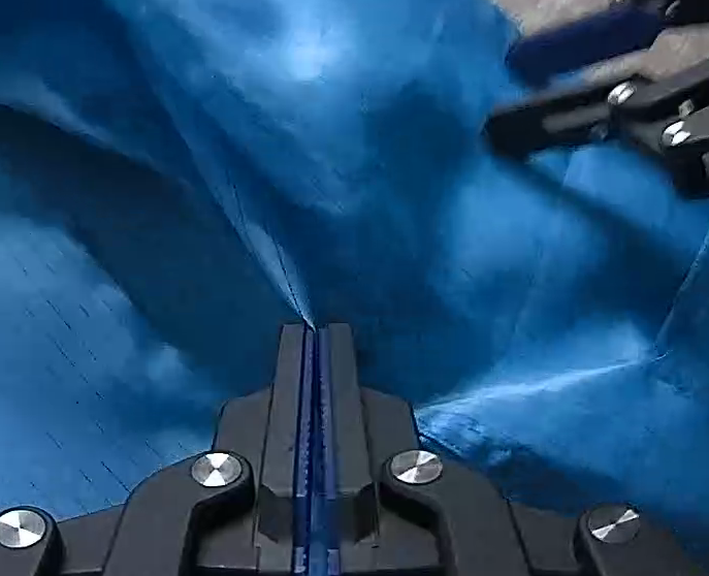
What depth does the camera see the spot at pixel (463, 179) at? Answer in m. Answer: The range from the camera to the spot at pixel (463, 179) is 0.193 m.
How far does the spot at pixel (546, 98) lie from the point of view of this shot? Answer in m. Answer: The distance from the camera to the spot at pixel (546, 98) is 0.188 m.
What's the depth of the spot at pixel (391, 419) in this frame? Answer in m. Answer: The spot at pixel (391, 419) lies at roughly 0.099 m from the camera.
